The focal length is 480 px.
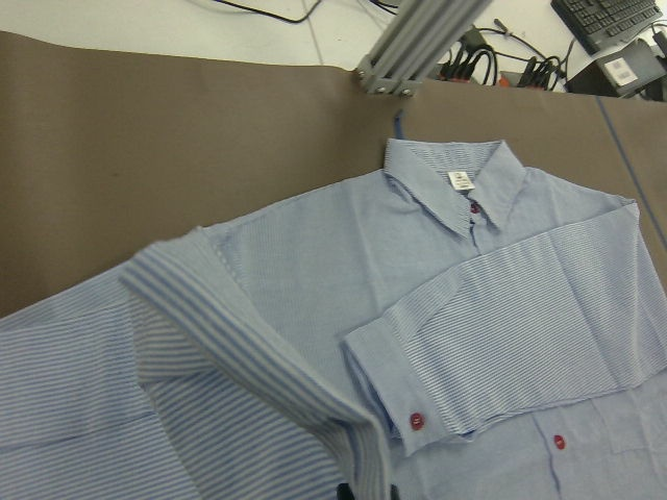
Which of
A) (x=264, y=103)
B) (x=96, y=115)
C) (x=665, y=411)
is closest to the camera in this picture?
(x=96, y=115)

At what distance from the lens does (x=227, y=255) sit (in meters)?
0.374

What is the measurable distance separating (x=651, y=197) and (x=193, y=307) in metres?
0.738

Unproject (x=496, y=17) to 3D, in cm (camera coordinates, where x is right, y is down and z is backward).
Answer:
(30.2, -43.8, -89.9)

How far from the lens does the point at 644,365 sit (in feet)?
1.770

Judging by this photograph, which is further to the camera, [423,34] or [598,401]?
[598,401]

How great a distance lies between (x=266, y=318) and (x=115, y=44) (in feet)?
1.229

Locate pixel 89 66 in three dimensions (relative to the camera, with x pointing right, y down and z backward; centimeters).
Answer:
(-19.5, -14.9, -38.5)

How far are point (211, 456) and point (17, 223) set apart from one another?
0.203m

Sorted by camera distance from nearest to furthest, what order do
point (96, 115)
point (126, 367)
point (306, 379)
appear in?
point (306, 379) → point (126, 367) → point (96, 115)

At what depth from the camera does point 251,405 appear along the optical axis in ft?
0.804

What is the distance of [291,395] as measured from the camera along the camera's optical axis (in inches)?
6.13

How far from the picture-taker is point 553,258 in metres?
0.539

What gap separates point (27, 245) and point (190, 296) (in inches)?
8.65

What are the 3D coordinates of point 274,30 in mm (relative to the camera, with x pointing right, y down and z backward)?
(-79, -294, -641)

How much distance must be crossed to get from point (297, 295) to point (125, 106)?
0.203 meters

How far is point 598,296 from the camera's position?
0.546 metres

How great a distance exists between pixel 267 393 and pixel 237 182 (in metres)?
0.273

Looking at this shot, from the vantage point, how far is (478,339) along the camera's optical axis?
0.444 meters

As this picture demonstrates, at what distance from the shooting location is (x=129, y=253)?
0.343m

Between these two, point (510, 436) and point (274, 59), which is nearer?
point (510, 436)

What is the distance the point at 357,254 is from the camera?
16.74 inches

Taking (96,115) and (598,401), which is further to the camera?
(598,401)
